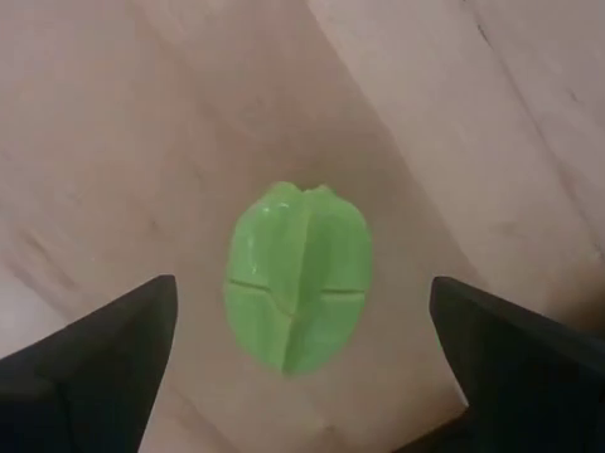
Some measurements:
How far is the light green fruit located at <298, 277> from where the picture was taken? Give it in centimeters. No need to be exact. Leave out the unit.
13
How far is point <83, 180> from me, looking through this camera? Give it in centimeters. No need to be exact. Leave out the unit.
15
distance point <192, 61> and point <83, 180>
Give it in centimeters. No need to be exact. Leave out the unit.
6
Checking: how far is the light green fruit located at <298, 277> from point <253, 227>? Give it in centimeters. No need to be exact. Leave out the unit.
2
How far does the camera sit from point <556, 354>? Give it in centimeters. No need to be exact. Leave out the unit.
7
